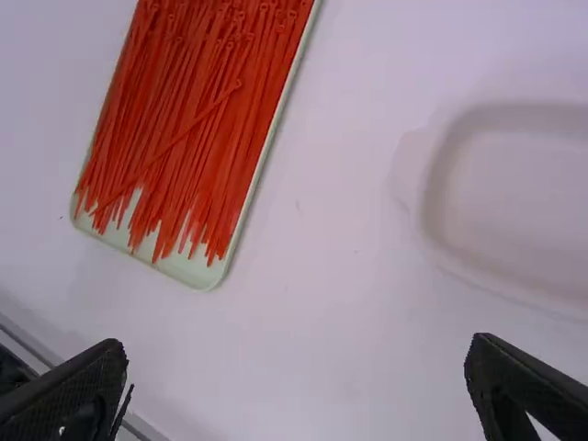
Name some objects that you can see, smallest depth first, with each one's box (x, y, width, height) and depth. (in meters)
- white plastic tray: [394, 99, 194, 220], 0.293 m
- pale green tray: [70, 0, 252, 290], 0.398 m

